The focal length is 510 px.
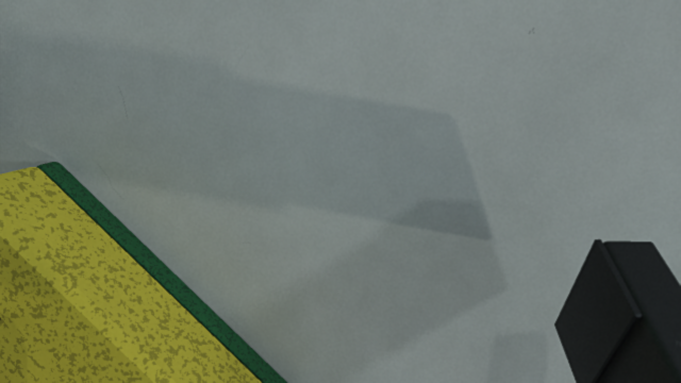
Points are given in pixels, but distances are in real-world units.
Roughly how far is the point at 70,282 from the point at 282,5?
73mm

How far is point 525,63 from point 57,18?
10.6 centimetres

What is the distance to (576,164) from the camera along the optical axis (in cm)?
10.6

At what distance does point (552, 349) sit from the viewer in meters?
0.12

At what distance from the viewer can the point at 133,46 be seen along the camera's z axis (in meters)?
0.12

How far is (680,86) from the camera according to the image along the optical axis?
9.9cm

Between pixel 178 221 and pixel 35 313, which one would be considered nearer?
pixel 35 313

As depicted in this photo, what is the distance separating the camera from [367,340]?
0.12m

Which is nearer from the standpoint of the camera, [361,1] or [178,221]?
[361,1]

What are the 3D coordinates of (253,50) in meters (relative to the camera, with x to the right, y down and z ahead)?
(-0.019, -0.031, 0.114)

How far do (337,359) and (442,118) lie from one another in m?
0.06

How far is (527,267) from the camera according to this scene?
4.45 inches

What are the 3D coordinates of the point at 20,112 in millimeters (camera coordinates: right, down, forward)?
(-80, -20, 129)

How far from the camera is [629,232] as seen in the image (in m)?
0.11

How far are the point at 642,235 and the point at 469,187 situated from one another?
0.119ft

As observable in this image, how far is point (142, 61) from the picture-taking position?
120mm
